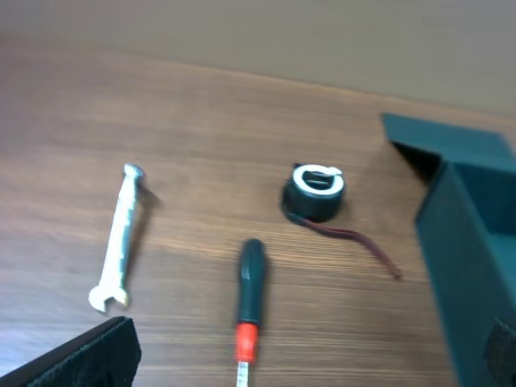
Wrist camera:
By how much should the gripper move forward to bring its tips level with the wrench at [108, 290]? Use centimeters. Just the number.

13.0

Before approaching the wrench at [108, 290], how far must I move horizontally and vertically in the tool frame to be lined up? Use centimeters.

left by 14.2 and down by 9.2

